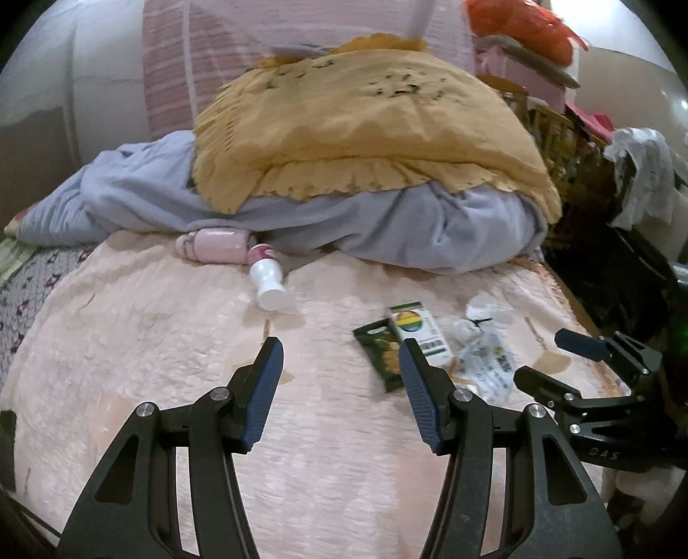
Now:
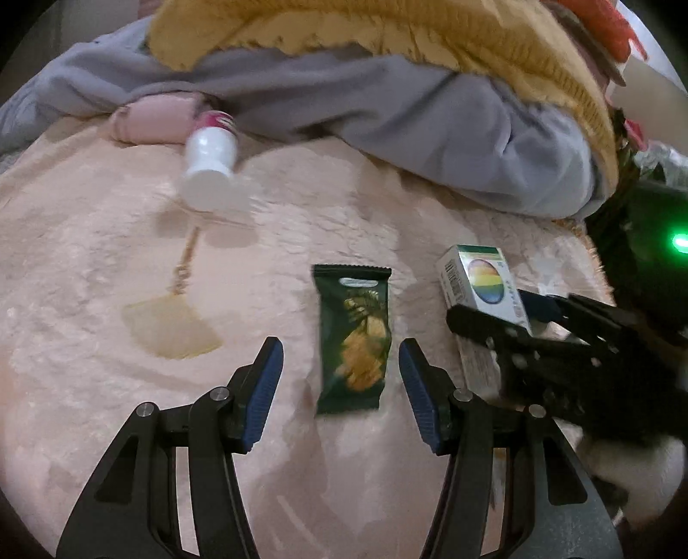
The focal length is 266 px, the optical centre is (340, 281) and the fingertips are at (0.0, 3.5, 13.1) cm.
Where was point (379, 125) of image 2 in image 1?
[362, 239]
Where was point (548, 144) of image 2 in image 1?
[466, 225]
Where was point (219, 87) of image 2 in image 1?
[257, 226]
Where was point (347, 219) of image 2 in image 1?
[352, 304]
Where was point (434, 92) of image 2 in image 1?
[392, 209]
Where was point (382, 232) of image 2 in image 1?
[375, 307]
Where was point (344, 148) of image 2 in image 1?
[345, 258]
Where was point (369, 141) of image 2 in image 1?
[359, 250]
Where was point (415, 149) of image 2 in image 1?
[388, 250]
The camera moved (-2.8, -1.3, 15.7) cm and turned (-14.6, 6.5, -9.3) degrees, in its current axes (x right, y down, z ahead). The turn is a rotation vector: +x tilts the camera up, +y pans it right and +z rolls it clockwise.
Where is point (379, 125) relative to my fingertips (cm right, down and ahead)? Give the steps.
Same point in image 1: (362, 239)
Lens distortion: too large to triangulate
Estimated depth ≈ 21.1 cm
Right of the camera ≈ 3.5 cm
Down from the camera ≈ -14.2 cm
Offset = (right, down, depth) - fingertips = (3.5, -14.2, 21.1) - (0.0, 3.5, 13.1) = (3.5, -17.7, 8.0) cm
Between the fingers? no
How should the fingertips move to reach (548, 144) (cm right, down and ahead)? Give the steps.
Same point in image 1: (466, 225)
Lens distortion: too large to triangulate
Estimated depth ≈ 14.6 cm
Right of the camera ≈ 17.2 cm
Down from the camera ≈ -11.3 cm
Offset = (right, down, depth) - fingertips = (17.2, -11.3, 14.6) - (0.0, 3.5, 13.1) = (17.2, -14.8, 1.5) cm
Between the fingers? no
